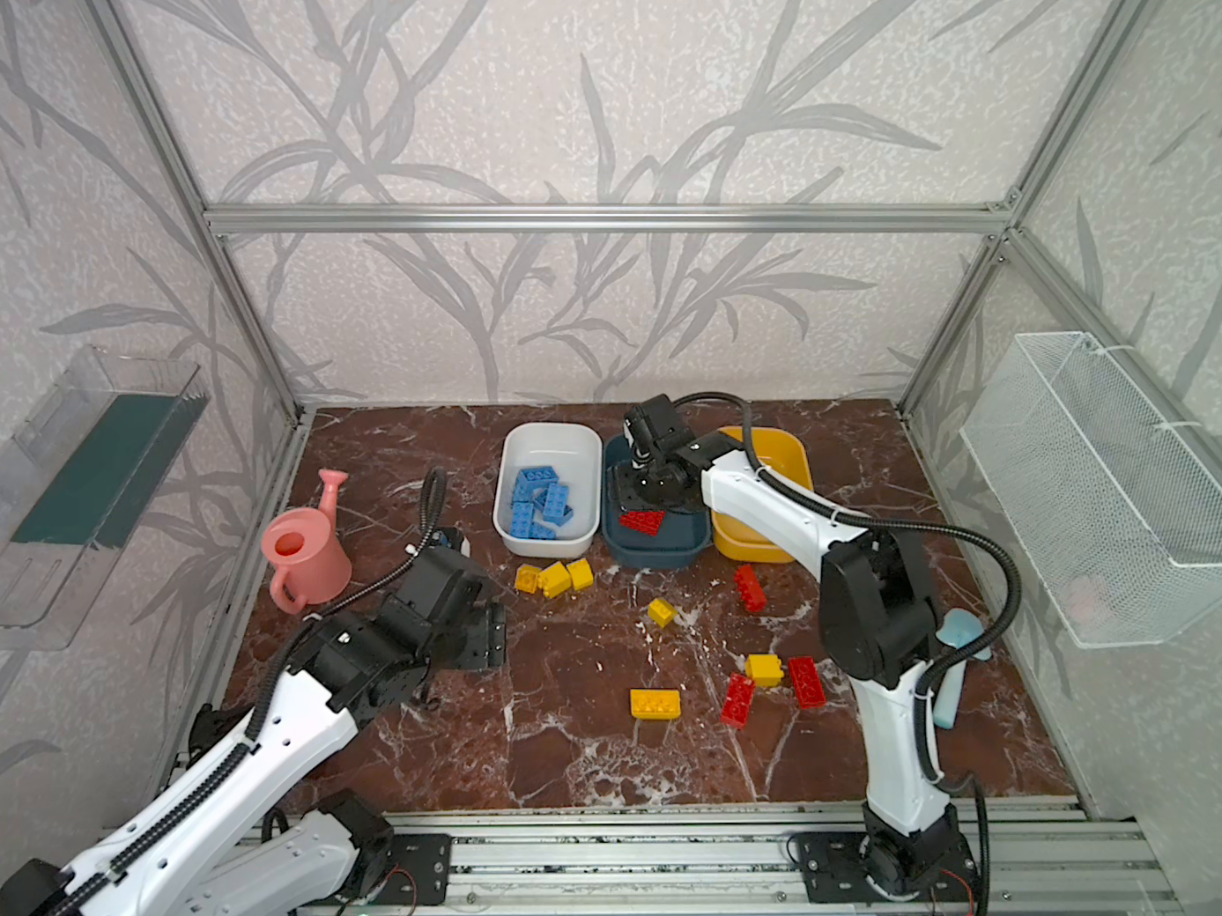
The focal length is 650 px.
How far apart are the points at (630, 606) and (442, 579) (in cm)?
47.3
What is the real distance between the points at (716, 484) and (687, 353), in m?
0.556
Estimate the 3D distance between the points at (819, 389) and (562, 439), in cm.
53.4
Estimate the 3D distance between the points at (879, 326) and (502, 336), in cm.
66.7
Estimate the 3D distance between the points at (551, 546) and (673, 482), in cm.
34.2
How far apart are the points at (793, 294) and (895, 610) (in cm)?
68.0
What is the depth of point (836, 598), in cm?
55.2
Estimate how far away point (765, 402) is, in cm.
125.5
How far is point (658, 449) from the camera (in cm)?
77.2
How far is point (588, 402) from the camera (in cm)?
127.0
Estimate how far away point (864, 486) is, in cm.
111.7
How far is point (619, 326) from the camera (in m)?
1.143
